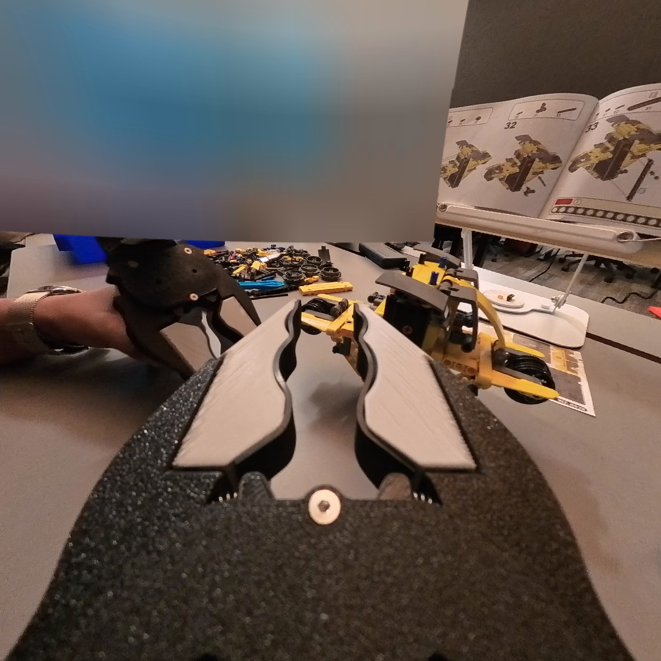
I wonder if the yellow model at (429, 329) is further away from the camera than the point at (469, 246). True or false? False
From the camera, how far is the point at (114, 422)? A rough figure will do. Use a full sentence. The distance from the camera to the point at (114, 422) is 22 cm.
Is the point at (645, 321) in front of the open booklet at (551, 157), as seen from the camera? True or false? False
Quick one: depth of the point at (653, 322)? A rough figure will do. Tell me briefly. The point at (653, 322) is at a depth of 44 cm.
Give me the depth of the point at (521, 43). A rough figure will do. Tell me briefly. The scene depth at the point at (521, 43) is 34 cm.
Report the depth value at the point at (653, 471). A rough figure will do. Tell me briefly. The scene depth at the point at (653, 471) is 21 cm.
What is the true 3D distance from the point at (653, 322) to the point at (114, 422)? A rough figure will do. Use a full sentence. The estimated distance from the point at (114, 422) to the point at (653, 322) is 72 cm.
